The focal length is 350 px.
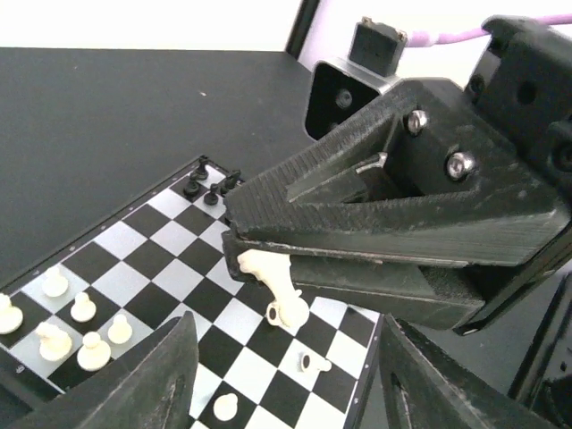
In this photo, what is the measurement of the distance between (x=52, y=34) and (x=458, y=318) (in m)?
0.66

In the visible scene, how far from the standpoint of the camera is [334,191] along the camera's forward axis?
4.74 inches

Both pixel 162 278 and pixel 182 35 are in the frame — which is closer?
pixel 162 278

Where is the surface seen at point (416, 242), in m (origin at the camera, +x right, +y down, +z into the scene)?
(0.031, 0.006, 0.083)

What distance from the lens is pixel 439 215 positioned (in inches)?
3.20

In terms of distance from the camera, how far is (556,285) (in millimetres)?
534

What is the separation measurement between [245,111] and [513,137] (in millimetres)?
508

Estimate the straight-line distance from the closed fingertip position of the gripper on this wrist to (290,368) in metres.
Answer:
0.20

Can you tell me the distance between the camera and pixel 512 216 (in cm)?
7.8

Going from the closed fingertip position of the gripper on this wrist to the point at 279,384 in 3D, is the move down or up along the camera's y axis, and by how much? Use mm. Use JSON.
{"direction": "down", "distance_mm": 96}

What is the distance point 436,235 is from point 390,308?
0.03 metres

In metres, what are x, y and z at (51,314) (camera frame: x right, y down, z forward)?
(-0.168, 0.069, 0.246)

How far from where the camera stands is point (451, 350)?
0.37 metres

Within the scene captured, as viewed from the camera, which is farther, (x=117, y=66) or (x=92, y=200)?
(x=117, y=66)

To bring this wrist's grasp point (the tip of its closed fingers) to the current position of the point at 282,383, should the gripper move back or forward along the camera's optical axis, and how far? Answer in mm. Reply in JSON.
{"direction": "forward", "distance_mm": 174}

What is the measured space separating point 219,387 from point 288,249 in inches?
8.16

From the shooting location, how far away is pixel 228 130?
20.07 inches

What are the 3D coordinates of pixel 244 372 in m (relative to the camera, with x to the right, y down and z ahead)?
(-0.033, 0.118, 0.265)

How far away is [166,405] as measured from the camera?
7.9cm

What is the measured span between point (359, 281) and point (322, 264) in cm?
1.2

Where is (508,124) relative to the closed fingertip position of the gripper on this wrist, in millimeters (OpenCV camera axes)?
(62, -59, 2)

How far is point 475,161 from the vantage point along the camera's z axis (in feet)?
0.29

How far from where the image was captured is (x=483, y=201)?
8.1 cm

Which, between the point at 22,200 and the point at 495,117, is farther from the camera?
the point at 22,200

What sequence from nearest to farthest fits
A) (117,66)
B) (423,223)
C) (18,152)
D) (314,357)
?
(423,223) < (314,357) < (18,152) < (117,66)

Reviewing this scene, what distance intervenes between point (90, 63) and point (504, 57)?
0.56 metres

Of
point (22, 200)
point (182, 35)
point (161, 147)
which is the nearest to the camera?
point (22, 200)
